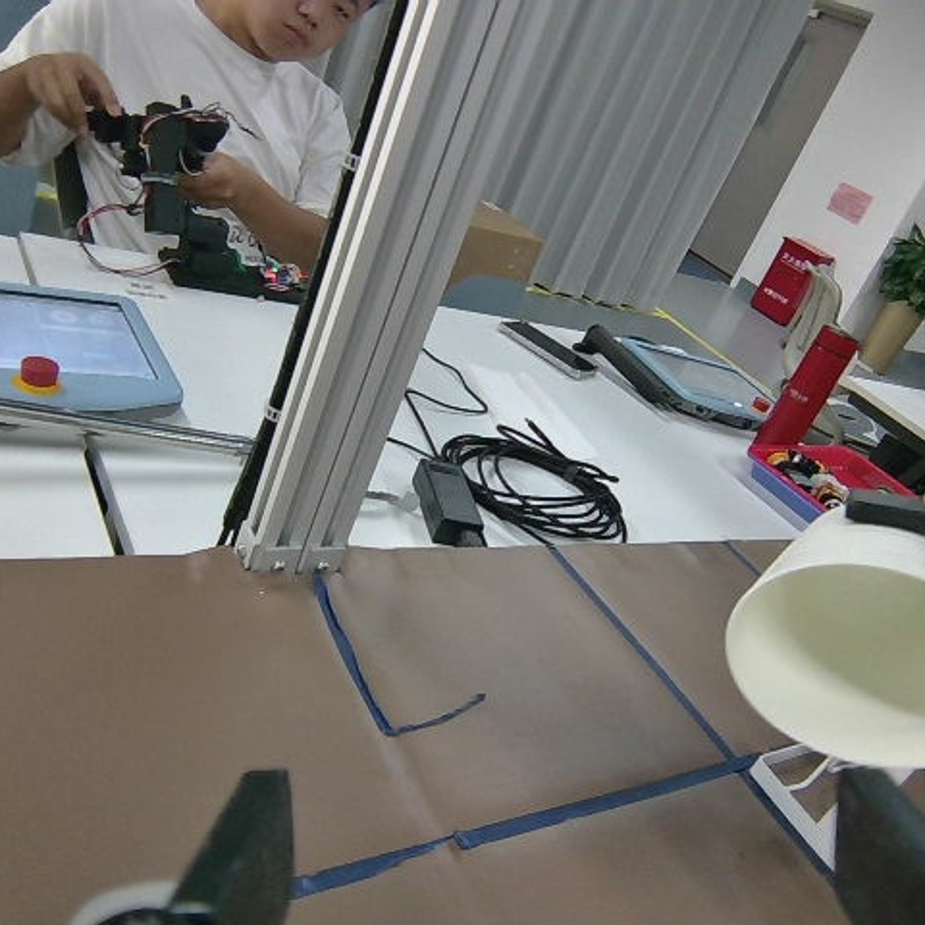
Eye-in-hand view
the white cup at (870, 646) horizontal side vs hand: right
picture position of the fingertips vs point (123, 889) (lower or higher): higher
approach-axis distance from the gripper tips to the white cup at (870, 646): 20.0 cm
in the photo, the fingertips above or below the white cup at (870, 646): below
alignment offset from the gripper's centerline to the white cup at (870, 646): right: 13.4 cm, down: 3.8 cm
